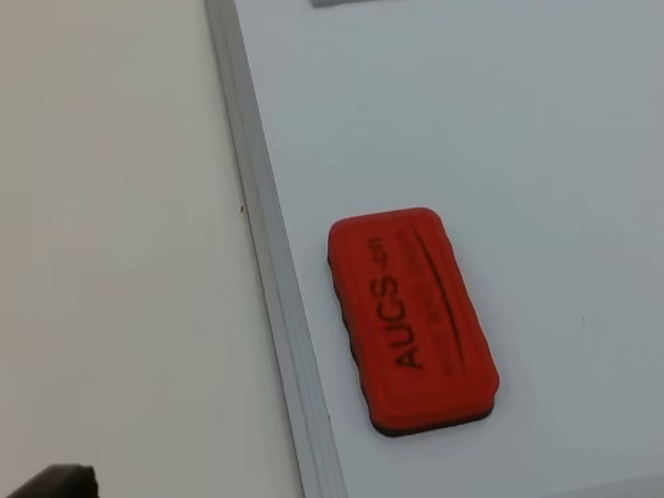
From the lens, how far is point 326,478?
1.235 feet

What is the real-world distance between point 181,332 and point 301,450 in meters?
0.09

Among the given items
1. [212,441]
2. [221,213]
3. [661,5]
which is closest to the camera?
[212,441]

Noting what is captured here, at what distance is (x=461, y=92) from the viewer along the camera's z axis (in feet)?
1.73

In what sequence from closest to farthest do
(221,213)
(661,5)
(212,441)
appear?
(212,441) < (221,213) < (661,5)

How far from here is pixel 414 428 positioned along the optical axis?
385 millimetres

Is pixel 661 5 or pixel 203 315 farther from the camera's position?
pixel 661 5

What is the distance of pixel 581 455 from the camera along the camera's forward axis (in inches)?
15.22

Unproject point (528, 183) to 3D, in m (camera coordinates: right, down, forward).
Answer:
(0.110, -0.036, 0.484)

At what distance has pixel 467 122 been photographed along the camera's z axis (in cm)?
51.2

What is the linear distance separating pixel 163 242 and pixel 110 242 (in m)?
0.03

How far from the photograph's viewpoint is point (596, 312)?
43.4 centimetres

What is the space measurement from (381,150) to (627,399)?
0.19 metres

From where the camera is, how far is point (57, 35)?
1.791 feet

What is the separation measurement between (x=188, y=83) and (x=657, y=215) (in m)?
0.28

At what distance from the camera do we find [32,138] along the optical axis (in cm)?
49.4

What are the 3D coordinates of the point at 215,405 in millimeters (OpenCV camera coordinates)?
(-53, 72, 398)

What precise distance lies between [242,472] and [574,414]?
154 millimetres

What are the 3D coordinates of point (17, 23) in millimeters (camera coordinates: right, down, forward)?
(-194, -139, 549)

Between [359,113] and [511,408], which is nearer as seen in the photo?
[511,408]

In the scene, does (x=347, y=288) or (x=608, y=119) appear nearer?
(x=347, y=288)

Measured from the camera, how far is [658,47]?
55.4cm

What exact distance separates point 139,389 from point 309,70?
0.23 metres
